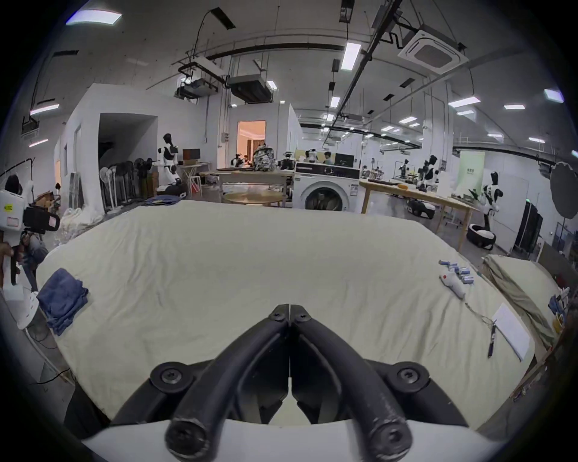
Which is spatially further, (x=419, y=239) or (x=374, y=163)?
(x=374, y=163)

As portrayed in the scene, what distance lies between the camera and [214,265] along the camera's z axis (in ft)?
1.527

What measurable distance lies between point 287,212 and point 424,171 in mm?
4323

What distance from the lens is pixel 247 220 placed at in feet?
2.695

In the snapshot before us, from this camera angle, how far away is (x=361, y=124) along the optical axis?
22.211 feet

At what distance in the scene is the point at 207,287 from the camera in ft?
1.241

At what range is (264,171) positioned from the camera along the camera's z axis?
5.442ft

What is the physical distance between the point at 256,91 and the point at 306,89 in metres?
4.111

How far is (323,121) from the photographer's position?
290.74 inches

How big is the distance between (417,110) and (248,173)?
7.916 metres

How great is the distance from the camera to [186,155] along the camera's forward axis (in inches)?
171.32

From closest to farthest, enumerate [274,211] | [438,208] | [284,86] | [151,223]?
1. [151,223]
2. [274,211]
3. [438,208]
4. [284,86]

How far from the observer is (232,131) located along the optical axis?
5680 mm

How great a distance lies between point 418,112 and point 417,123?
657 millimetres

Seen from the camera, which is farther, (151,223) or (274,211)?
(274,211)

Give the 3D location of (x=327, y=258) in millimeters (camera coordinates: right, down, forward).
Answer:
(125, 89, 542)

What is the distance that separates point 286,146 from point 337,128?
304.2 cm

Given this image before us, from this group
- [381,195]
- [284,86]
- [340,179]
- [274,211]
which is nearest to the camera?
[274,211]

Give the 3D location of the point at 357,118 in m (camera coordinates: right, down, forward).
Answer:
(3.263, -5.423, 6.638)

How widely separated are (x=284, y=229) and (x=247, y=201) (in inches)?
42.66

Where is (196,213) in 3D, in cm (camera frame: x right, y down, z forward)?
(-51.3, -9.8, 86.1)

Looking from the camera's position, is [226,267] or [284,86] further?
[284,86]

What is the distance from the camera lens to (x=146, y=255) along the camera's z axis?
0.445 metres
